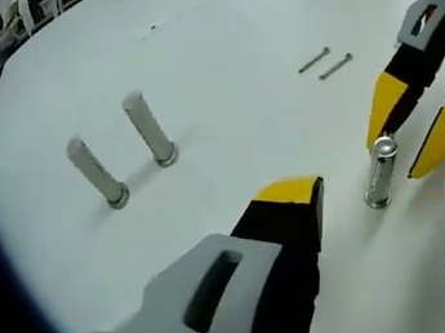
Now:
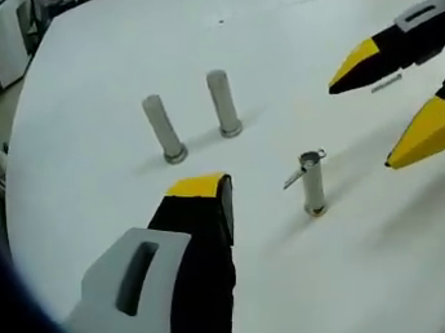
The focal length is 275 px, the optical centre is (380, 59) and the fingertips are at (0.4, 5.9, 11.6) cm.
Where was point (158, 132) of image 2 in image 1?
[90, 177]
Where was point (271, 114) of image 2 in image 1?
[207, 128]
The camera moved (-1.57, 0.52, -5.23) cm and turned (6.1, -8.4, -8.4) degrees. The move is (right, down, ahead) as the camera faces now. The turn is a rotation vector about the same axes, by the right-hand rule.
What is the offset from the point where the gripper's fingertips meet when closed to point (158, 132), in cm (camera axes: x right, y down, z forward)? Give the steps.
Match in image 1: (90, 177)
Lens distortion: too large to triangulate
Estimated depth ≈ 17.0 cm
Right of the camera ≈ -18.9 cm
Down from the camera ≈ 6.1 cm
From the fingertips = (right, down, depth) − fingertips = (-18.9, 6.1, 17.0) − (0.4, 5.9, 11.6) = (-19.3, 0.2, 5.4) cm
Would closing now pinch that exact spot? no
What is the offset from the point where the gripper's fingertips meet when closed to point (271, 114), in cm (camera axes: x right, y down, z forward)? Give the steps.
Match in image 1: (207, 128)
Lens distortion: too large to triangulate
Estimated depth ≈ 26.9 cm
Right of the camera ≈ -11.5 cm
Down from the camera ≈ 5.7 cm
From the fingertips = (right, down, depth) − fingertips = (-11.5, 5.7, 26.9) − (0.4, 5.9, 11.6) = (-11.9, -0.2, 15.3) cm
Would closing now pinch that exact spot? no
